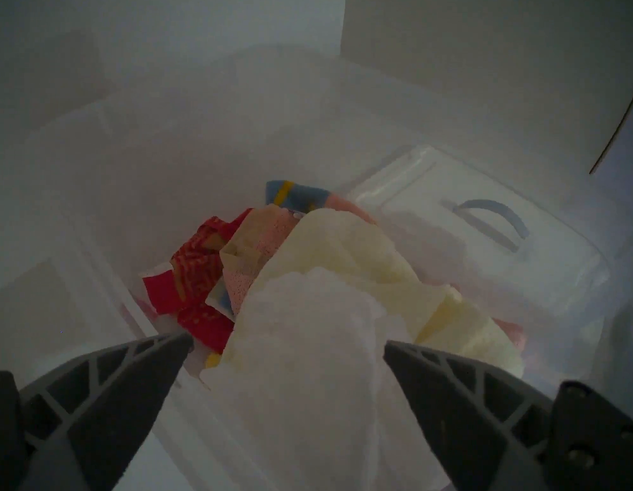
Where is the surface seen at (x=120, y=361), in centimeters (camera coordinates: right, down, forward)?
(-5.5, 3.3, 7.8)

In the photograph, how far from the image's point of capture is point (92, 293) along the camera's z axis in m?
0.358

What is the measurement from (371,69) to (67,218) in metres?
0.614

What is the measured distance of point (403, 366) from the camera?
10.1cm

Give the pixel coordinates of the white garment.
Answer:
(306, 362)

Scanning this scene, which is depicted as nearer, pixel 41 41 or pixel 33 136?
pixel 41 41

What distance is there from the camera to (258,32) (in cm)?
46.4

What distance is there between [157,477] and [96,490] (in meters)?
0.264

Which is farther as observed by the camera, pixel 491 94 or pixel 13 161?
pixel 491 94

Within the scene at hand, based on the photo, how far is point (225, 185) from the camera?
520mm

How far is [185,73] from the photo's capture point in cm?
41.2

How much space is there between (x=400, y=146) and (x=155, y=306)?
1.769 feet

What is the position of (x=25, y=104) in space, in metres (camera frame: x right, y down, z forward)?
(-0.319, -0.161, 0.269)

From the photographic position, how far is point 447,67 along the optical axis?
524mm

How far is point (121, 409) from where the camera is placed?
2.67 inches

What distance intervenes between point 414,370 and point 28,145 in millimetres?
447

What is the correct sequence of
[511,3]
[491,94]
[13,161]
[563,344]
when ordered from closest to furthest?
[13,161] → [563,344] → [511,3] → [491,94]

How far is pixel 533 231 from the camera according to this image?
0.484 meters
